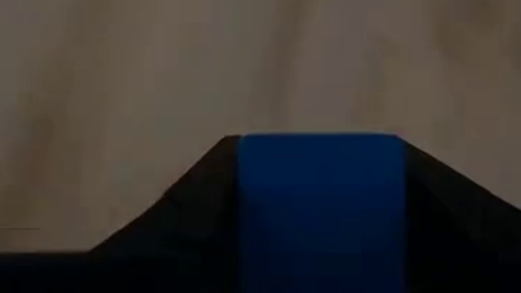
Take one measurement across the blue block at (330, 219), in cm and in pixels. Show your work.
Actual span ≈ 2.8 cm
Edges: (240, 219), (404, 219)
Apparent span = 404 − 240 = 164 px
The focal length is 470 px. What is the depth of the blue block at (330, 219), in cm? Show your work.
Distance from the camera = focal length × actual span / apparent span = 470 × 2.8 / 164 = 8.0 cm
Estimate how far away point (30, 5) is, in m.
0.278
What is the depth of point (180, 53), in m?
0.289
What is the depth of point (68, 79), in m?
0.272
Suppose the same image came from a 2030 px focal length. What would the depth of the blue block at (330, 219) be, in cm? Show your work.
Distance from the camera = focal length × actual span / apparent span = 2030 × 2.8 / 164 = 34.7 cm
